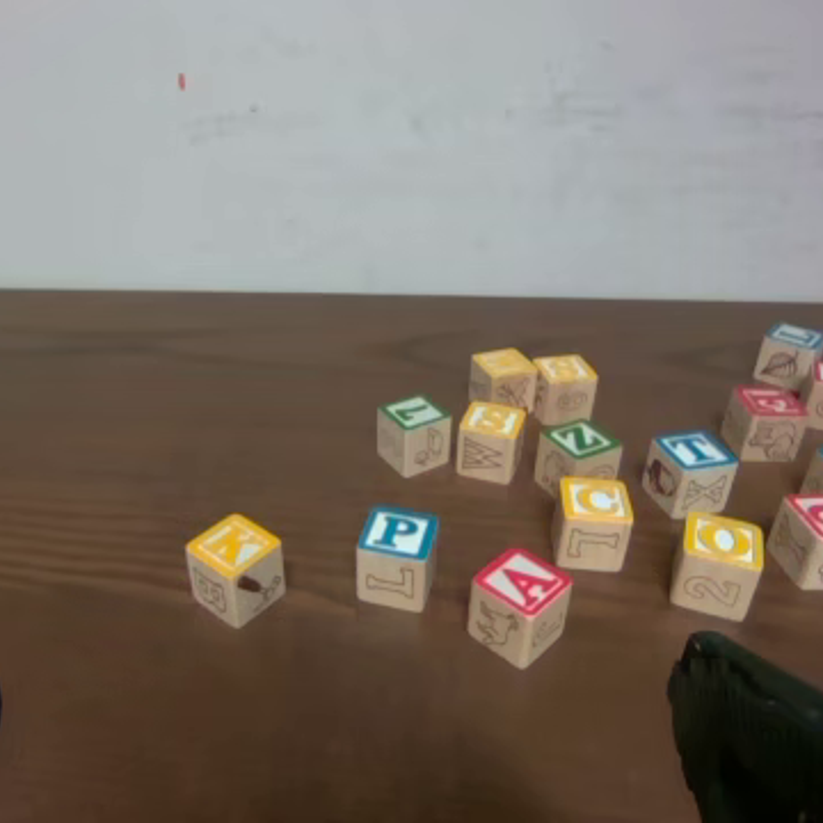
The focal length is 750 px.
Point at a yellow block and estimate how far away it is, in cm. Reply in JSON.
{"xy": [234, 545], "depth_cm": 31.8}
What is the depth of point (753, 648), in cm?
29.9
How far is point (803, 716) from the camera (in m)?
0.070
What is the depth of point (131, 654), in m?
0.307
